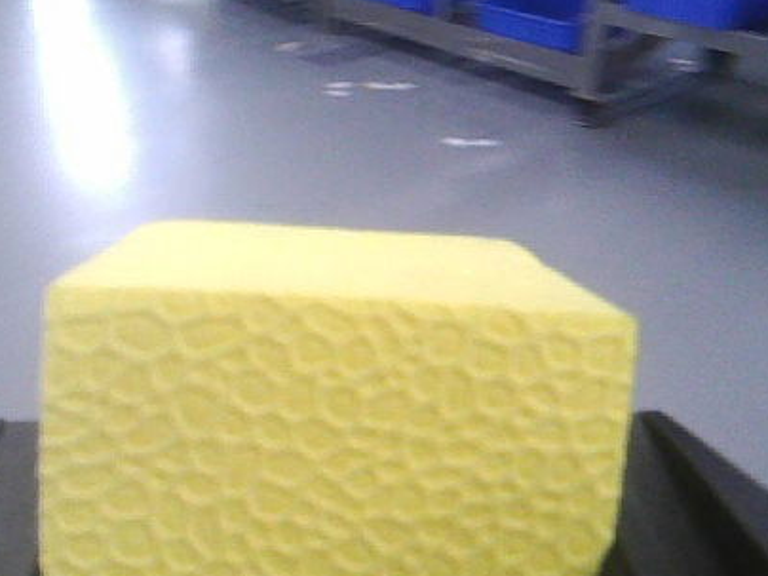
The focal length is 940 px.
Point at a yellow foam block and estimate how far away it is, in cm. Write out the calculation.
Position in the image: (333, 449)
Edge pixels: (40, 466), (620, 466)
Apparent span = 620 - 40 = 580 px
Physical span ≈ 5.3 cm
Distance = focal length · physical span / apparent span = 940 · 5.3 / 580 = 8.6 cm
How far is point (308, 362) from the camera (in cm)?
8.3
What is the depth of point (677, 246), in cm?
225.1
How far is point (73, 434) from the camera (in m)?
0.083
